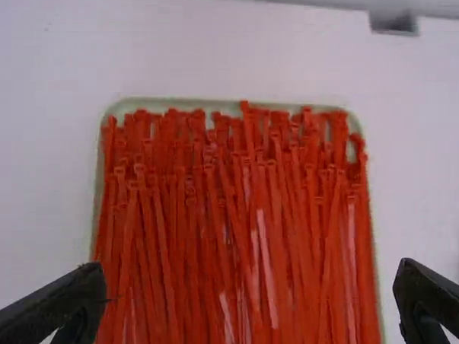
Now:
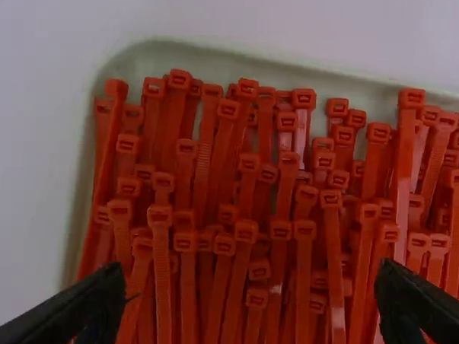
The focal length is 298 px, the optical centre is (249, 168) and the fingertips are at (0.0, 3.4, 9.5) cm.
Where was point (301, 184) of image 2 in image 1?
[204, 150]
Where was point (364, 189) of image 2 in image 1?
[234, 147]
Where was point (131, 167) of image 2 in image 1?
[122, 153]
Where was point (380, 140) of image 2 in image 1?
[236, 125]
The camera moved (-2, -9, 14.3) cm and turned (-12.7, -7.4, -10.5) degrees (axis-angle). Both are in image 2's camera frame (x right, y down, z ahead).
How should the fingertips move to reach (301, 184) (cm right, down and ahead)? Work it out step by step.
In image 1: (204, 150)
Lens distortion: small
Corrected for the turn = (204, 150) rotated by (12.7, 7.4, 10.5) degrees = (252, 78)
Shift in y = 78 − 184 = -106 px
Pixels from centre = 78 − 168 = -90 px
Depth = (focal length × move down − pixels from centre × move ahead) / shift = (298 × (-9) − (-90) × 14.3) / (-106) = (-2682 − (-1287)) / (-106) = -1395 / (-106) = 13.2 cm
Right of the camera = (x − centre x) × depth / focal length = (301 − 249) × 13.2 / 298 = 2.3 cm
Down from the camera = (y − centre y) × depth / focal length = (184 − 168) × 13.2 / 298 = 0.7 cm
Offset = (right, down, depth) − fingertips = (2.3, 0.7, 13.2) − (0.0, 3.4, 9.5) = (2.3, -2.7, 3.7) cm
Between the fingers? no
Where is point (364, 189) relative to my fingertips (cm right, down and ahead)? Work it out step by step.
In image 1: (234, 147)
Lens distortion: small
Corrected for the turn = (234, 147) rotated by (12.7, 7.4, 10.5) degrees = (283, 80)
Shift in y = 80 − 189 = -109 px
Pixels from centre = 80 − 168 = -88 px
Depth = (focal length × move down − pixels from centre × move ahead) / shift = (298 × (-9) − (-88) × 14.3) / (-109) = (-2682 − (-1258.4)) / (-109) = -1423.6 / (-109) = 13.1 cm
Right of the camera = (x − centre x) × depth / focal length = (364 − 249) × 13.1 / 298 = 5.1 cm
Down from the camera = (y − centre y) × depth / focal length = (189 − 168) × 13.1 / 298 = 0.9 cm
Offset = (right, down, depth) − fingertips = (5.1, 0.9, 13.1) − (0.0, 3.4, 9.5) = (5.1, -2.5, 3.6) cm
Between the fingers? no
